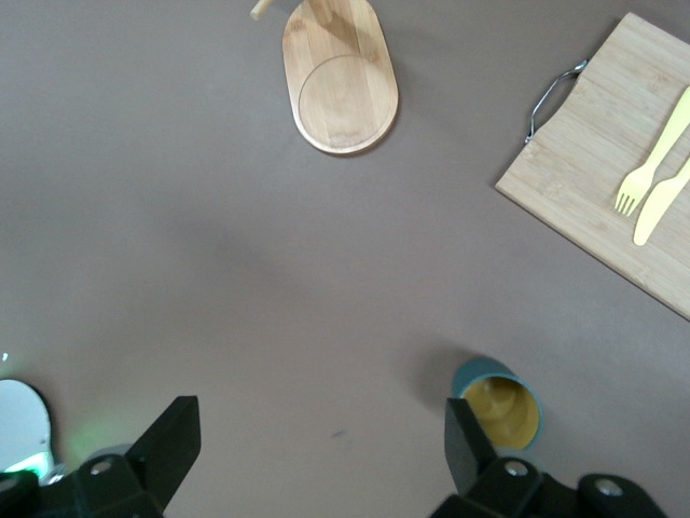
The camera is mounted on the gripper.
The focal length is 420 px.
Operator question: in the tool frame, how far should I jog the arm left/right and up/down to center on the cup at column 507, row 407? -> 19.4 centimeters right, 13.1 centimeters down
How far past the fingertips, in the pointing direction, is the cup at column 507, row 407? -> 30.7 centimeters
